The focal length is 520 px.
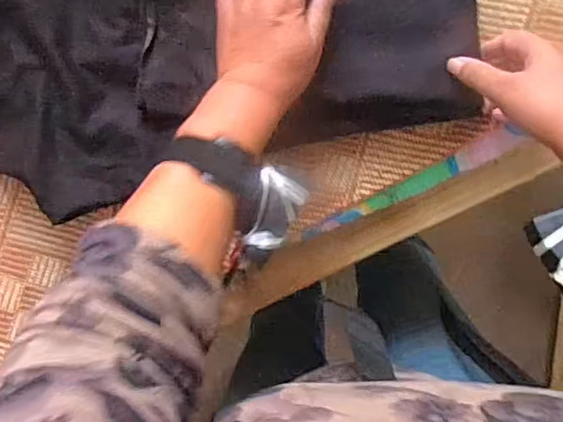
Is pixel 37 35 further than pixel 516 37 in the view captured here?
Yes

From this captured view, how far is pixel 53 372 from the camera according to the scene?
23.5cm

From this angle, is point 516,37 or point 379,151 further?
point 379,151

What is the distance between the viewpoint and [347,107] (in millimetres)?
468

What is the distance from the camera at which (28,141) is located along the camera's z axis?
47.6 centimetres

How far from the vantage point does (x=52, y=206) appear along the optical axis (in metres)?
0.47

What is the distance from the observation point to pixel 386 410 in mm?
244

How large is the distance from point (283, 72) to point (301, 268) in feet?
0.68

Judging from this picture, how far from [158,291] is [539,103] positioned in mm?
278

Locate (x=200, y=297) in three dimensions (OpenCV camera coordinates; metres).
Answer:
(-0.047, 0.047, 0.304)

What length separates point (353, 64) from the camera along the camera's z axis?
0.46m

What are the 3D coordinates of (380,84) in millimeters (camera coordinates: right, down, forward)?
(88, -115, 461)

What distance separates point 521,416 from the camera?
23.9 centimetres

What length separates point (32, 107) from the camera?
470 mm

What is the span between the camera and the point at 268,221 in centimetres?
36.6

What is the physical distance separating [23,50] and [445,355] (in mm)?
521

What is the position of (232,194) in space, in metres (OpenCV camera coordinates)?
(-0.034, -0.013, 0.349)

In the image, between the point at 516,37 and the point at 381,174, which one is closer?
the point at 516,37

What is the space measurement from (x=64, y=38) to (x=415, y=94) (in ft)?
1.05

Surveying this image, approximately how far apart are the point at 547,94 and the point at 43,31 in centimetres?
42.1

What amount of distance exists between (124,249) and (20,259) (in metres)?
0.29
